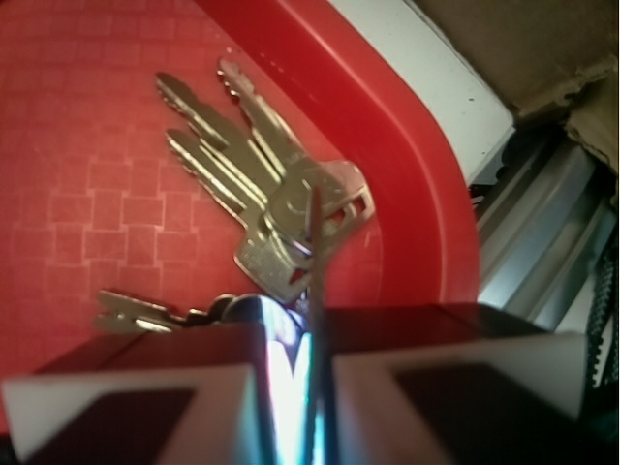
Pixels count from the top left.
Along the camera's viewing axis, the surface at [267, 300] is 75 mm out.
The surface at [56, 70] is at a depth of 75 mm.
From the viewpoint of this photo, the surface at [263, 133] is 81 mm away.
The surface at [266, 161] is at a depth of 80 mm.
In the real scene, the surface at [266, 161] and the surface at [472, 276] are separated by 56 mm, point to point.
The distance from the camera to the surface at [462, 292] is 71 mm.
distance from the surface at [462, 292] to the surface at [267, 300] is roughly 45 mm
